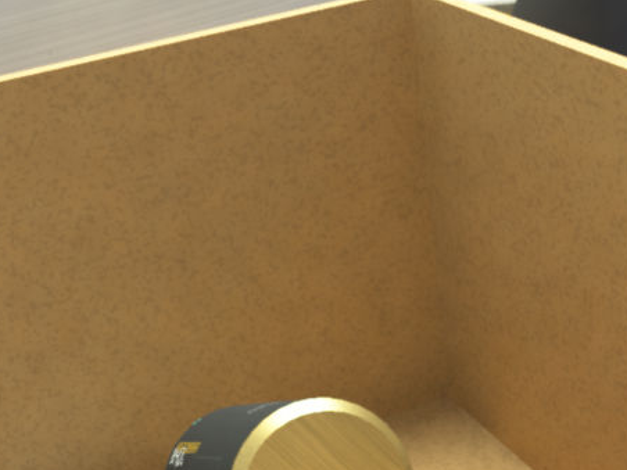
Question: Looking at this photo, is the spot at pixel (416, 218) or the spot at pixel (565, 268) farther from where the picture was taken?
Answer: I'd go with the spot at pixel (416, 218).

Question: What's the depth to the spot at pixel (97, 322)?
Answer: Estimated at 24.0 inches.

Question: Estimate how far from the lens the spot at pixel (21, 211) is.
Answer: The spot at pixel (21, 211) sits about 22.8 inches away.

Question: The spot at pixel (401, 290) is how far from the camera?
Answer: About 26.4 inches from the camera.

